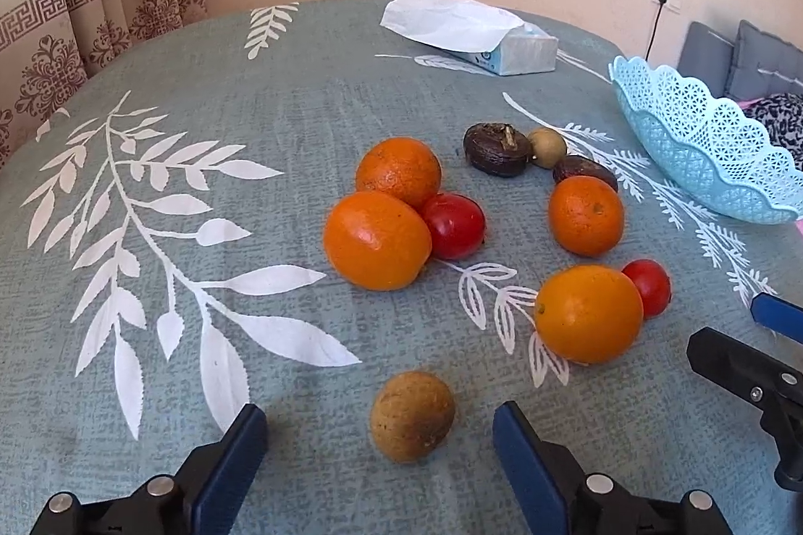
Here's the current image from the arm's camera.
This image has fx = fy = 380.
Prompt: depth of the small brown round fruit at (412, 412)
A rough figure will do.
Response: 10 centimetres

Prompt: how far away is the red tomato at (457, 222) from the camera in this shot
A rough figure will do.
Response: 15 centimetres

